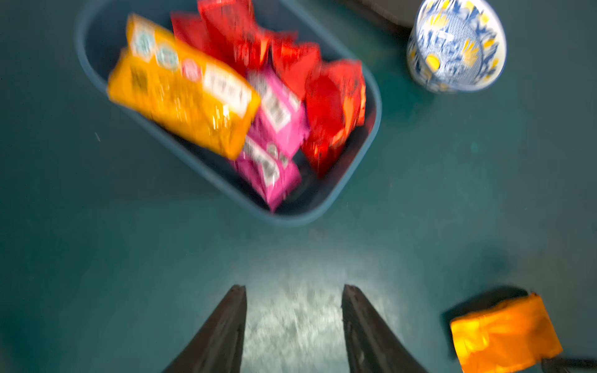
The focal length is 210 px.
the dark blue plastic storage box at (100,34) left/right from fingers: 15.6 cm to the left
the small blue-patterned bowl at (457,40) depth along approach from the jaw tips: 25.5 cm
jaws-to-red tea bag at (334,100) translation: 2.9 cm to the right; 6.9 cm up; 10.2 cm forward
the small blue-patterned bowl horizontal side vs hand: right
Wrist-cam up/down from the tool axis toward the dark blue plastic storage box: up
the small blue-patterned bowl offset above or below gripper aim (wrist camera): 11.9 cm up
